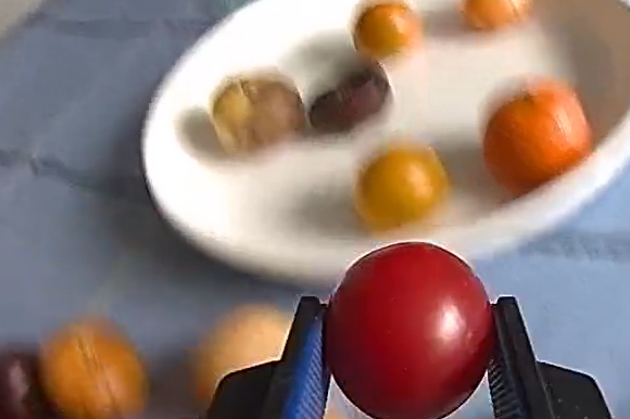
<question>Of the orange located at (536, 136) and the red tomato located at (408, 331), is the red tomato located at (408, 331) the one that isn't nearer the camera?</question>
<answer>no</answer>
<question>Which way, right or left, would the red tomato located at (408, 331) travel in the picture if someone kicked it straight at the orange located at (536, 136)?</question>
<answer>right</answer>
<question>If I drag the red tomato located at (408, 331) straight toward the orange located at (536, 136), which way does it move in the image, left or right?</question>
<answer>right</answer>
